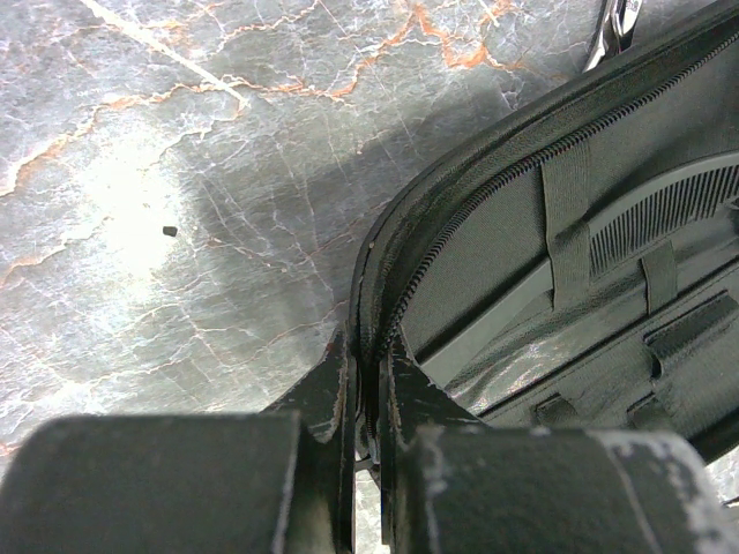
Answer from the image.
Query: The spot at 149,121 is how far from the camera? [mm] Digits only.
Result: 132
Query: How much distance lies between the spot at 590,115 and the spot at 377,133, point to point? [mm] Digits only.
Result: 70
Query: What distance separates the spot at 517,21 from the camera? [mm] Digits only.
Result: 156
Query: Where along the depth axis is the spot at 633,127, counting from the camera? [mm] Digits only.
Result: 171
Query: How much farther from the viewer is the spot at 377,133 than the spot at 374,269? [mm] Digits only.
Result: 35
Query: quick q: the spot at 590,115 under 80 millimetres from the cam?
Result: No
